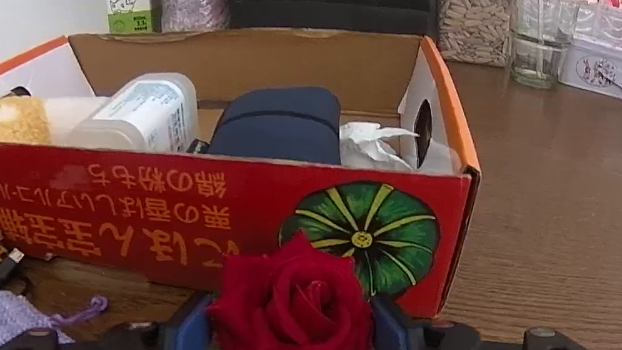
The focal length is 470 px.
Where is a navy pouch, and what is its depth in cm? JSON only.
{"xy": [275, 128], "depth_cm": 23.3}
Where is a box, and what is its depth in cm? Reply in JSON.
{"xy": [141, 209], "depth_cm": 18.5}
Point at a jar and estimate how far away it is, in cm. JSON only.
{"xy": [472, 15], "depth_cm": 53.0}
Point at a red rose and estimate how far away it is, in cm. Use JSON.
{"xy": [294, 319], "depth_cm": 12.3}
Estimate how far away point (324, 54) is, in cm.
36.9
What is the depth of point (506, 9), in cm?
51.3
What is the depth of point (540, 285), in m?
0.21
